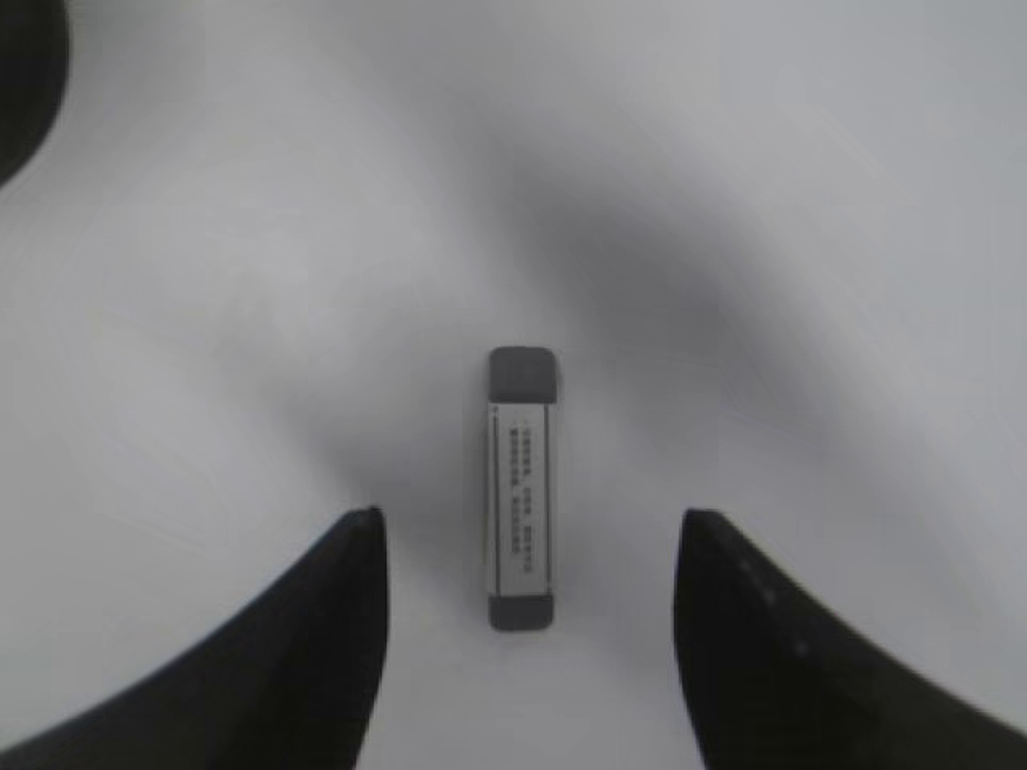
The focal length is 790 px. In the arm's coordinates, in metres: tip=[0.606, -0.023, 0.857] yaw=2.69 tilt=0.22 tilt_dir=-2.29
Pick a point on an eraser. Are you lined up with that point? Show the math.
Eraser: at (522, 372)
Spot straight below the gripper: (508, 456)
Error right in the picture ≈ 0.004 m
Error up in the picture ≈ 0.020 m
Picture right, in the arm's axes = (cos(yaw), sin(yaw)) = (cos(2.69), sin(2.69)) = (-0.900, 0.436)
Picture up, in the arm's axes = (-sin(yaw), cos(yaw)) = (-0.436, -0.900)
Move = error right × picture right + error up × picture up = 0.004 × (-0.900, 0.436) + 0.020 × (-0.436, -0.900) = (-0.012, -0.016) m
New position = tip + move = (0.606, -0.023) + (-0.012, -0.016) = (0.594, -0.039) m
Distance to move = √((-0.012)² + (-0.016)²) = 0.02000 m
Lined up (within 0.02 m)? 0.02000 ≥ 0.02, so no
